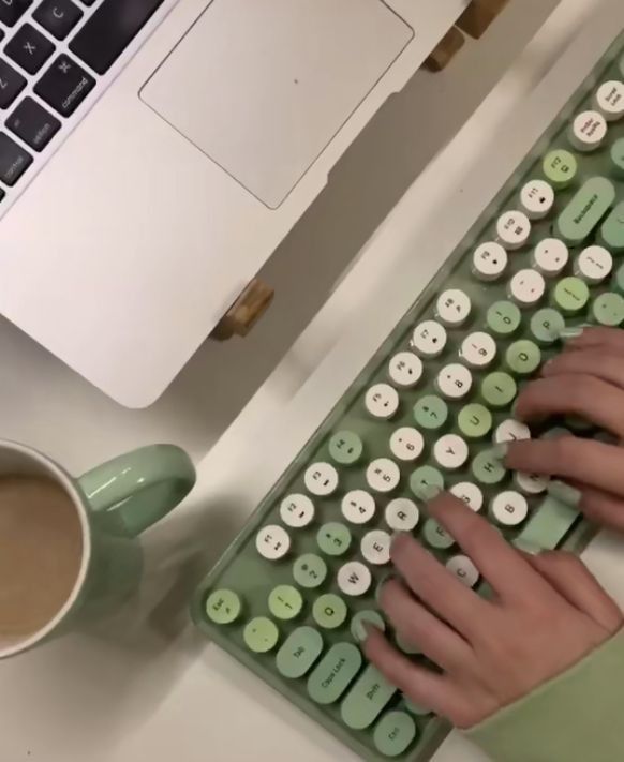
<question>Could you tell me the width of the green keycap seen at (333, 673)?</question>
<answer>roughly 0.016 m</answer>
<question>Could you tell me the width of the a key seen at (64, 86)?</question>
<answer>roughly 0.020 m</answer>
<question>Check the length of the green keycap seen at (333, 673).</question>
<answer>Maybe 0.030 m.</answer>
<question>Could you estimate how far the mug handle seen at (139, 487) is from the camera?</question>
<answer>Depth: 0.649 m.</answer>
